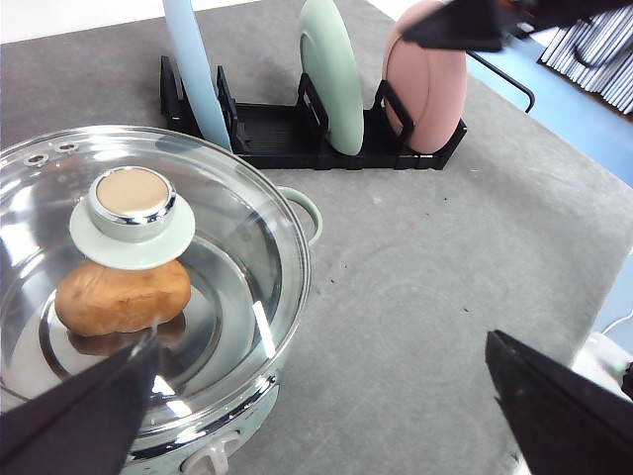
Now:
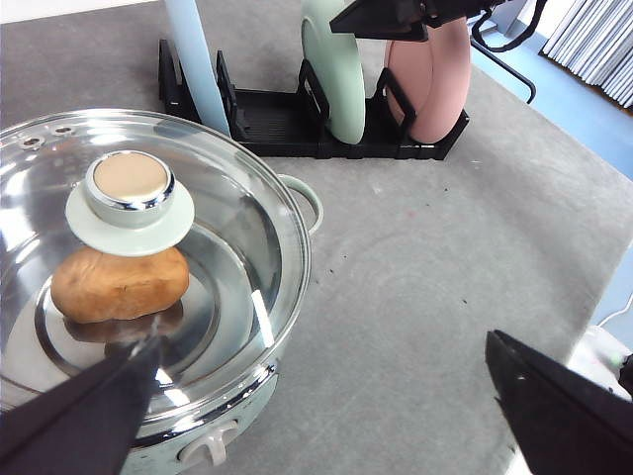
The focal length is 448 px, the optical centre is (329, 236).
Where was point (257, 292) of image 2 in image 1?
[258, 303]
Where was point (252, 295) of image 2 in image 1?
[253, 306]
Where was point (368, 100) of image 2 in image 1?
[366, 111]
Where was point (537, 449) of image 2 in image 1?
on the gripper
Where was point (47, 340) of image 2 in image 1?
[52, 354]
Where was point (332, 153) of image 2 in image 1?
[332, 165]
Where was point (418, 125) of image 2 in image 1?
[417, 135]
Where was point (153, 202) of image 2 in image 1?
[155, 216]
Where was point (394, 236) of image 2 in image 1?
[394, 245]
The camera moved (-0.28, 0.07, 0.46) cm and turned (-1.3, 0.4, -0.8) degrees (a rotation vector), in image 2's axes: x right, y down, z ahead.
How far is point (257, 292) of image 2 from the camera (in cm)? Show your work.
Same point in image 1: (258, 303)
Lens distortion: small
With the camera's turn undone = (258, 303) rotated by (1.3, -0.4, 0.8) degrees = (254, 292)
Shift in x = 254 - 257 = -3 px, too small to triangulate
Estimated depth ~ 39.0 cm
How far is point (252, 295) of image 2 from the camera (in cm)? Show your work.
Same point in image 1: (253, 306)
Lens distortion: small
With the camera's turn undone = (253, 306) rotated by (1.3, -0.4, 0.8) degrees = (249, 295)
Shift in x = 249 - 252 = -3 px, too small to triangulate
Estimated depth ~ 39.8 cm
